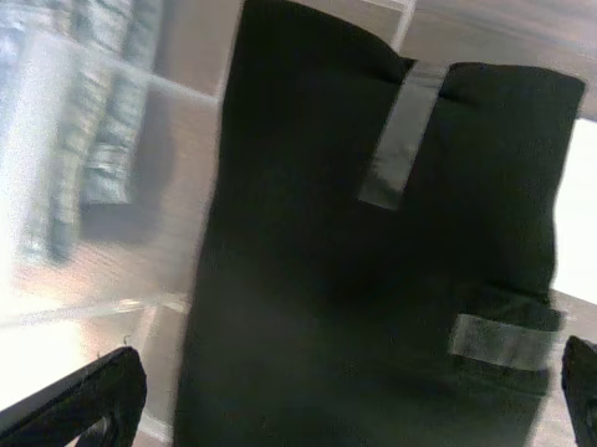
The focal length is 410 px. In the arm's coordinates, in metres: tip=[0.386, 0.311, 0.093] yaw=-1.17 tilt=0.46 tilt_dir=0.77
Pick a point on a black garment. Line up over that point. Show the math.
Black garment: pixel (340, 279)
Where the gripper would land: (352, 335)
Gap right in the image ≈ -0.004 m
Gap up in the image ≈ 0.017 m
Image right, in the arm's axes = (cos(yaw), sin(yaw)) = (cos(-1.17), sin(-1.17)) = (0.390, -0.921)
Image up, in the arm's axes = (-sin(yaw), cos(yaw)) = (0.921, 0.390)
Move = gap right × image right + gap up × image up = -0.004 × (0.390, -0.921) + 0.017 × (0.921, 0.390) = (0.014, 0.010) m
New position = tip + move = (0.386, 0.311) + (0.014, 0.010) = (0.400, 0.321) m
Length of the move = √(0.014² + 0.010²) = 0.017 m
Lined up already (within 0.02 m)? 0.017 < 0.02, so yes
